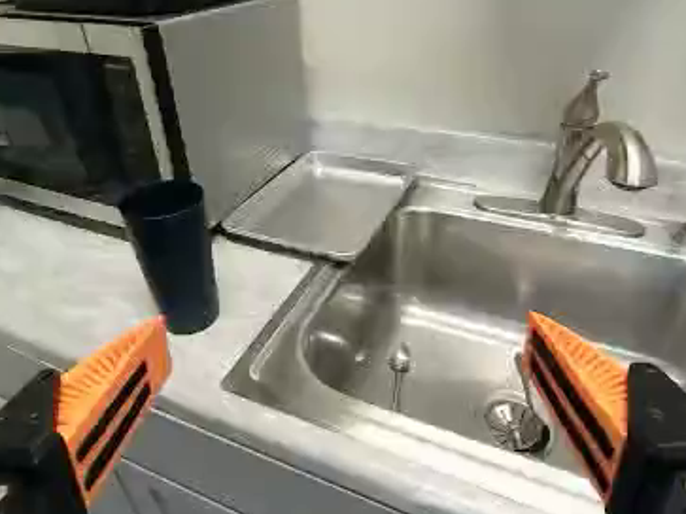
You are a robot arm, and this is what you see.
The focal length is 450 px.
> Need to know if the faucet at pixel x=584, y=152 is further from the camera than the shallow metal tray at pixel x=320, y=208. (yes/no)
No.
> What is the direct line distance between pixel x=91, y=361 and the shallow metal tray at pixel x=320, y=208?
639 mm.
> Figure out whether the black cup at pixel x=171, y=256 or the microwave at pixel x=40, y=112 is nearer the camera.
The black cup.
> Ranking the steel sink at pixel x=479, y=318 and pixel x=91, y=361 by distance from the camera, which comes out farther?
The steel sink at pixel x=479, y=318.
